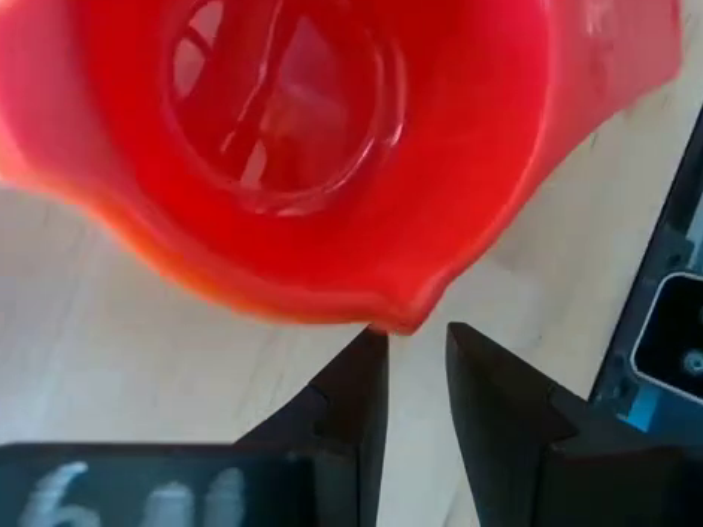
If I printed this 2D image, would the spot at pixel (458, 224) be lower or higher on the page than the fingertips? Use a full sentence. The spot at pixel (458, 224) is higher in the 2D image.
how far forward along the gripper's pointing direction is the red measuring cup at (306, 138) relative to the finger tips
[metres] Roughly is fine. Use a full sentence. The approach-axis offset between the TCP and the red measuring cup at (306, 138) is 0.02 m.
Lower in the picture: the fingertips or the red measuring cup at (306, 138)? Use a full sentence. In the picture, the fingertips appear lower than the red measuring cup at (306, 138).
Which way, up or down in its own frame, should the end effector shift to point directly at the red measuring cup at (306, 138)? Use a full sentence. To aim directly at the red measuring cup at (306, 138), the end effector must shift, in its own frame, up.
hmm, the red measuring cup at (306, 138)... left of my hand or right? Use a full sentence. Measured against the claw, the red measuring cup at (306, 138) lies left.
